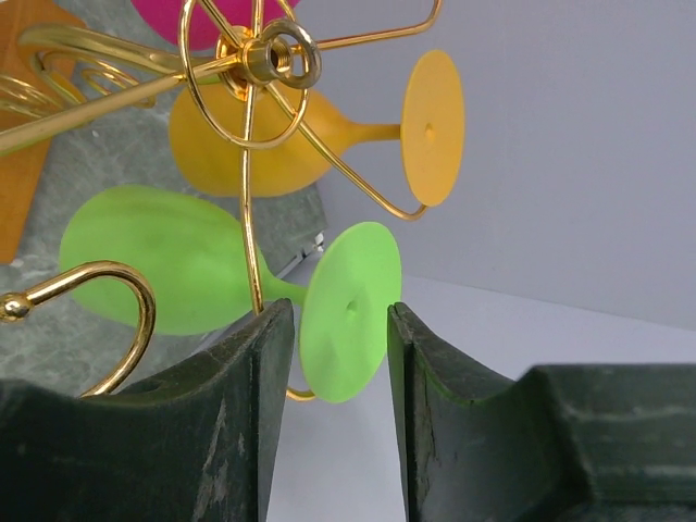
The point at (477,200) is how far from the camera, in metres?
0.523 m.
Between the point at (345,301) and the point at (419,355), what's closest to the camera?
The point at (419,355).
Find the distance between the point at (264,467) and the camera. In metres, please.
0.109 m.
